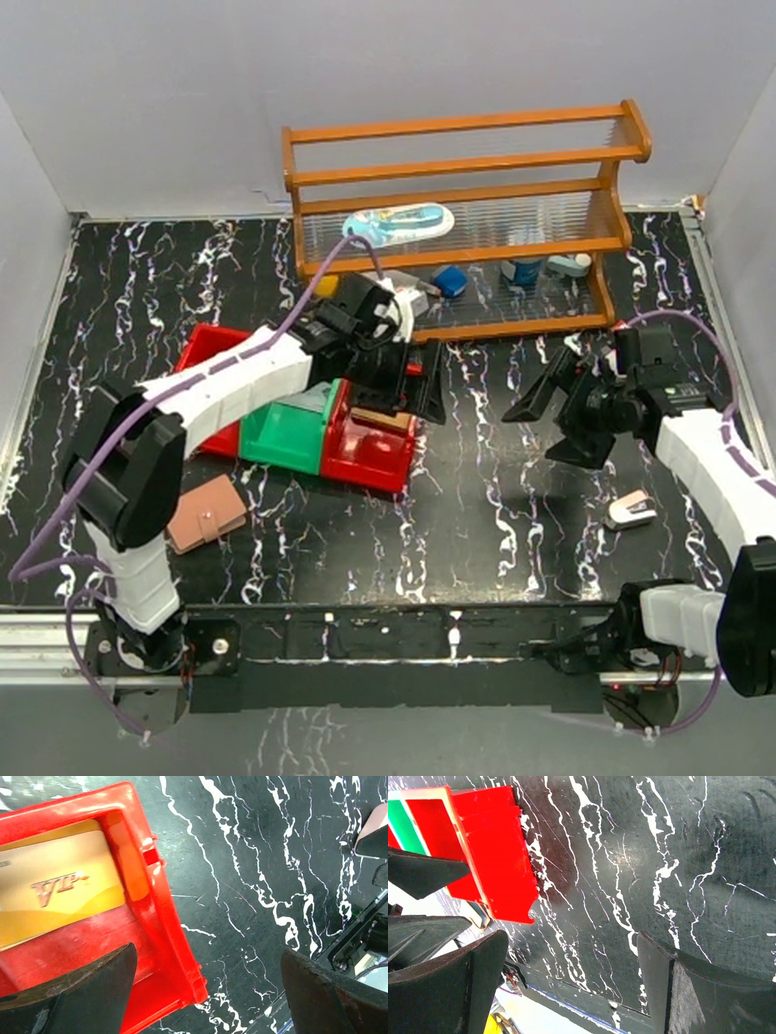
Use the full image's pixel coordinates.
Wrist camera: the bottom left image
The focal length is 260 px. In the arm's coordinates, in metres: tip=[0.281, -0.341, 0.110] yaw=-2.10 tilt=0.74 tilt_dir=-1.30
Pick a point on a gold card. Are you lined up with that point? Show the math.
Gold card: at (37, 897)
Where the gripper would land if lowered straight down: (149, 906)
Gap right in the image: about -0.077 m
Gap up in the image: about 0.025 m
Image right, in the arm's axes = (cos(yaw), sin(yaw)) = (cos(-2.10), sin(-2.10)) = (-0.505, -0.863)
Image up, in the arm's axes = (-sin(yaw), cos(yaw)) = (0.863, -0.505)
Move = gap right * image right + gap up * image up = -0.077 * (-0.505, -0.863) + 0.025 * (0.863, -0.505) = (0.060, 0.054) m
New position = tip + move = (0.281, -0.341) + (0.060, 0.054) = (0.341, -0.287) m
Length of the move = sqrt(0.060^2 + 0.054^2) = 0.081 m
Lined up (within 0.02 m)? 0.081 >= 0.02, so no
